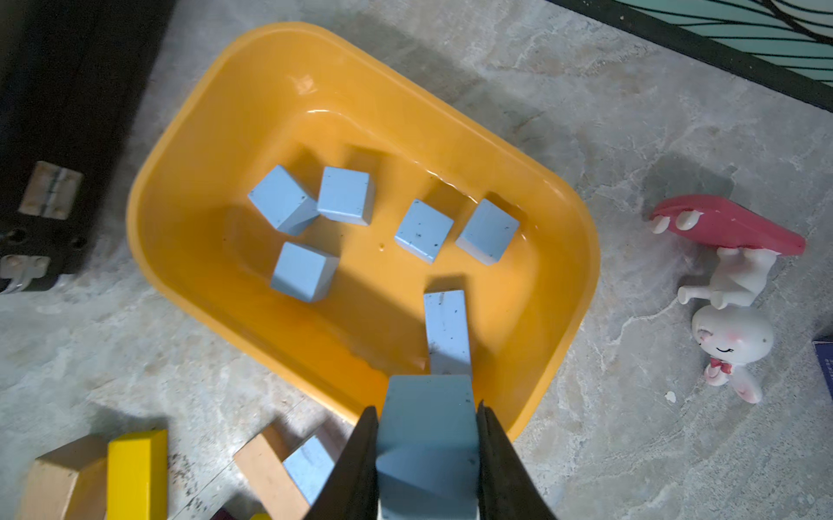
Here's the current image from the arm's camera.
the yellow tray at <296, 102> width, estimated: 16 cm
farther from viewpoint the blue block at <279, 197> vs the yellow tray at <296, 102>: The yellow tray
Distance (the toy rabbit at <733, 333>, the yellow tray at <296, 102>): 33 cm
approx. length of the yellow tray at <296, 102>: 25 cm
